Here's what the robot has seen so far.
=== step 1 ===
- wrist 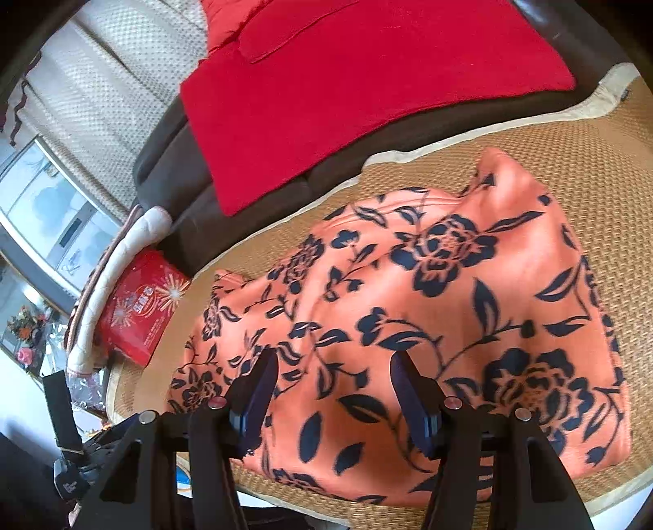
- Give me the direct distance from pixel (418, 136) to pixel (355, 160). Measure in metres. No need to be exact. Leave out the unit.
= 0.14
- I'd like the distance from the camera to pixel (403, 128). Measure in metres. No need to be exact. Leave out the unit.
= 0.40
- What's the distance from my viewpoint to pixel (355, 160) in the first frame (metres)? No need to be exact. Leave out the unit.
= 0.47
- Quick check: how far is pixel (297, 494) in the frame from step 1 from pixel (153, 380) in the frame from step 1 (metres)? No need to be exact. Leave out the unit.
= 0.49
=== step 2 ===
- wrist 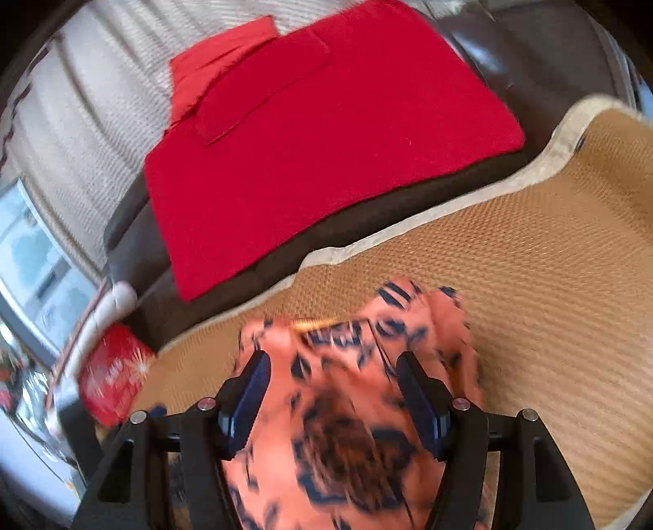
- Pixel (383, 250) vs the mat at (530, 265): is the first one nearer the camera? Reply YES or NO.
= NO
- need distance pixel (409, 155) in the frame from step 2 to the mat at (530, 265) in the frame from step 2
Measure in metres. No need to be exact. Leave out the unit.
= 0.31
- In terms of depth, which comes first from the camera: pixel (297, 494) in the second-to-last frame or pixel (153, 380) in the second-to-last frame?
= pixel (297, 494) in the second-to-last frame
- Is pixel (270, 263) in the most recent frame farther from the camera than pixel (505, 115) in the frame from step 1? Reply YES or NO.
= YES
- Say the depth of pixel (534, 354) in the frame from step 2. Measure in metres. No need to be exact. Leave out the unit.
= 0.16
